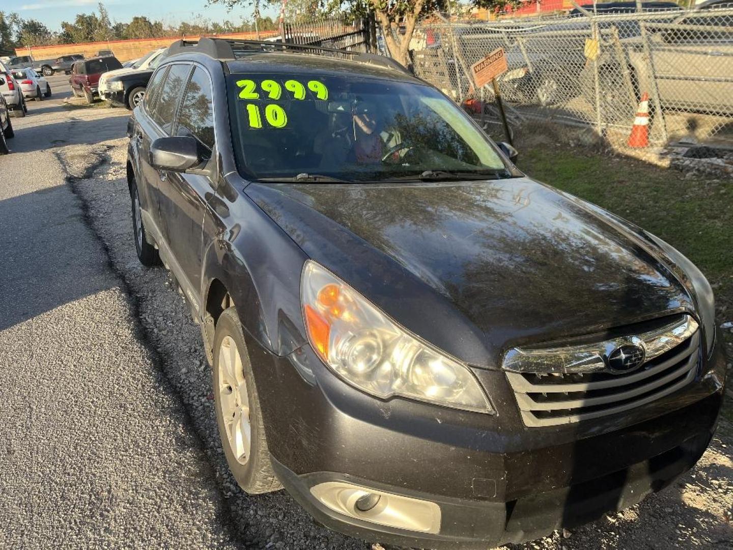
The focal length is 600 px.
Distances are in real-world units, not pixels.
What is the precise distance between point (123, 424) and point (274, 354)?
146 cm

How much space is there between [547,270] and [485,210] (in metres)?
0.61

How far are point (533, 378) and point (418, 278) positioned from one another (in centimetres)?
51

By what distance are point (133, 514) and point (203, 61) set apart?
263cm

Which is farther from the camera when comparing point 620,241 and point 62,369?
point 62,369

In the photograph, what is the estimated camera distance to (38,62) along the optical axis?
52.9 metres

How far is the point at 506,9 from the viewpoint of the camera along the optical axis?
13086 millimetres

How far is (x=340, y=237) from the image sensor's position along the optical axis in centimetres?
229

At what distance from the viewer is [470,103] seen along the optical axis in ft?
35.2

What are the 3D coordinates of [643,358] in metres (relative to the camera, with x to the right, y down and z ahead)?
(0.96, 0.29, 2.07)

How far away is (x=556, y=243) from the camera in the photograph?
2525 mm

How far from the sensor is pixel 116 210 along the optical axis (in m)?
7.27

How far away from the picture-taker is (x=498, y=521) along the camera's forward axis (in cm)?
188

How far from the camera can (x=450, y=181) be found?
323cm

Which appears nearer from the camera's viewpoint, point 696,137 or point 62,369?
point 62,369

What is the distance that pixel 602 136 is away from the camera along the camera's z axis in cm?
852

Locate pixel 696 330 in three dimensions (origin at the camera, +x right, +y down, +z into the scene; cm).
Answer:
(127, 21, 230)

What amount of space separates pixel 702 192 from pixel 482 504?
19.2 feet

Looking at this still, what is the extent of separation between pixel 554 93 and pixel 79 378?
847cm

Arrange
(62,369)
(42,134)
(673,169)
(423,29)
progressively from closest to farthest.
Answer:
(62,369) → (673,169) → (423,29) → (42,134)

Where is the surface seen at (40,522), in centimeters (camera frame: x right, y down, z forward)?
(-134, 102, 246)

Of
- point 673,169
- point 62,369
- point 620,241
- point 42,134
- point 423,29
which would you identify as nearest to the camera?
point 620,241

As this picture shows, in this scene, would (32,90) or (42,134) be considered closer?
(42,134)
